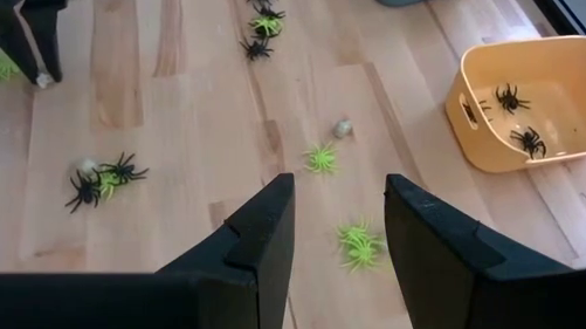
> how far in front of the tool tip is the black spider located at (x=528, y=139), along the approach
It's 22.3 cm.
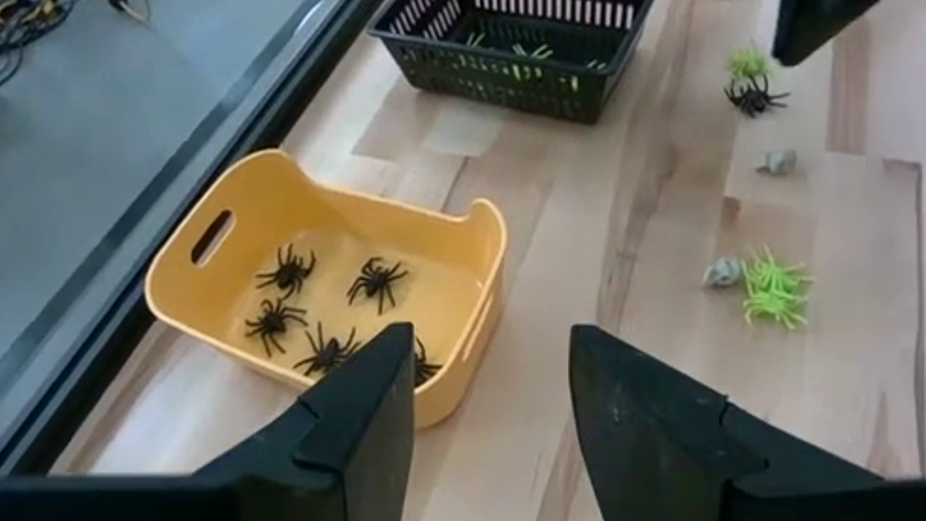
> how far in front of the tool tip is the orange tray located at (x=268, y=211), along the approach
It's 21.8 cm.
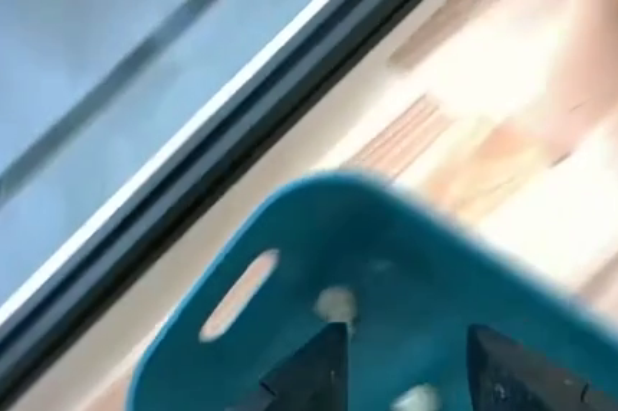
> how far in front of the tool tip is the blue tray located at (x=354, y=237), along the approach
It's 5.9 cm.
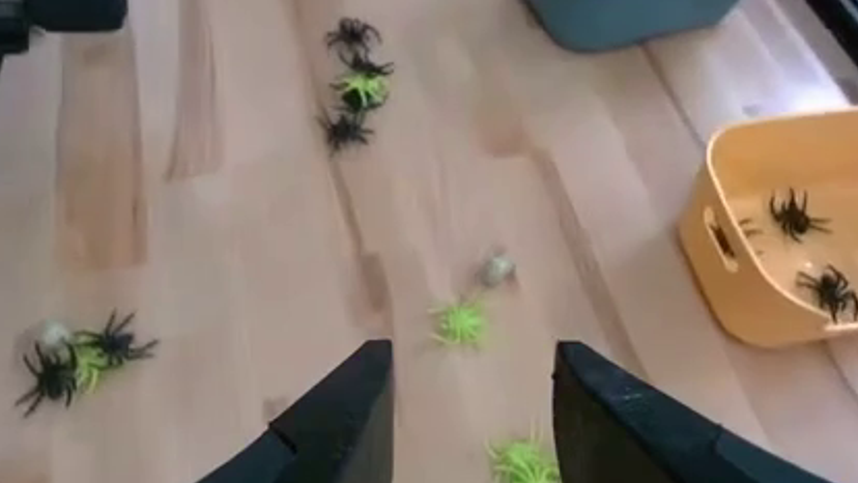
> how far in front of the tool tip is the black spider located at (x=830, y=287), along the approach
It's 22.1 cm.
